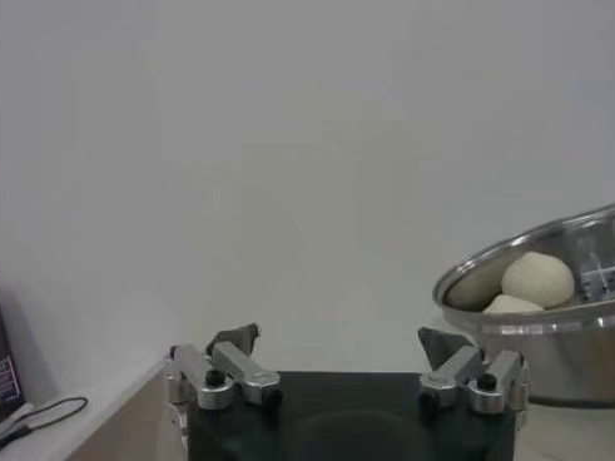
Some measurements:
Can you see whether the steamer seen at [596, 320] or the spot at [472, 135] is farther from the camera? Tell me briefly.
The spot at [472, 135].
I want to know how far the spot at [511, 332] is from the camera. Tell me briefly.
Maybe 302 mm.
Compute the depth of the spot at [475, 140] in camera coordinates. Tell me briefly.
Looks like 701 mm.
How far away does the spot at [127, 396] sit from the point where this was shot? Answer in a sentence.
That's 635 mm.
